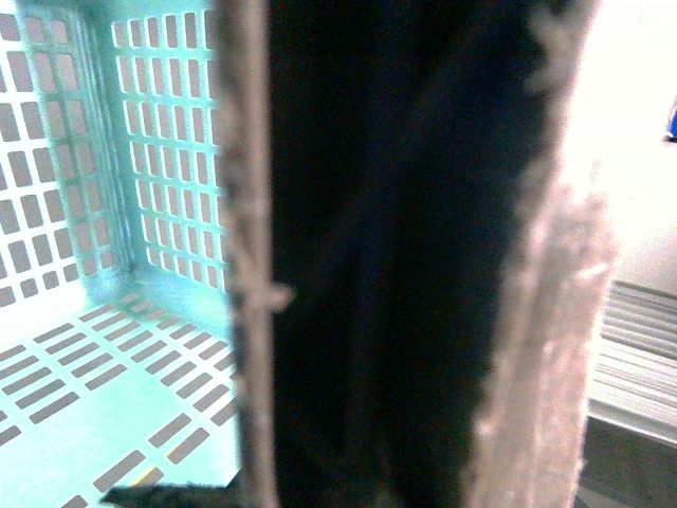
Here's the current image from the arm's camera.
### Say whether the surface at <84, 49> sits closer to the lens than the basket @ <117, 168> does. True or false?
true

### Assess if the surface at <170, 234> is at a larger distance from the camera than the surface at <117, 446>. True or false?
true

### The surface at <44, 228> is how far from the camera? Roughly is fine.
about 27 cm

